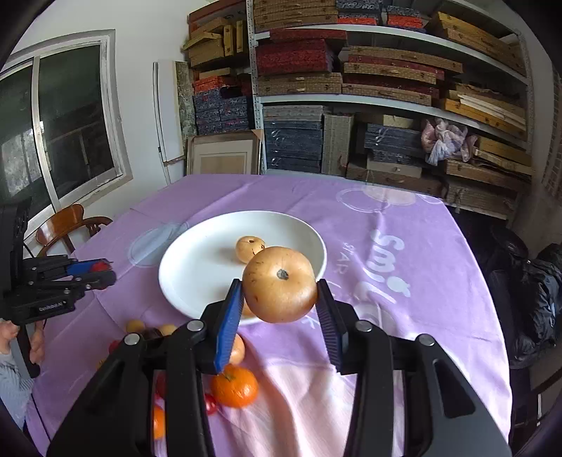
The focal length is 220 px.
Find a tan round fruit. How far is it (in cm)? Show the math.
Location: (279, 285)
Edge pixels: (242, 286), (316, 282)
Size in the image = √((316 − 242)² + (286 − 282)²) = 74 px
True size ≈ 4.0 cm
Depth = focal length × true size / size in the image = 220 × 4.0 / 74 = 11.9 cm
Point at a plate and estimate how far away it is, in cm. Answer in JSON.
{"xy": [197, 266], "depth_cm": 33.9}
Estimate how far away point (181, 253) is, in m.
0.349
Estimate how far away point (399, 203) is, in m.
0.514
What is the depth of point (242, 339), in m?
0.220
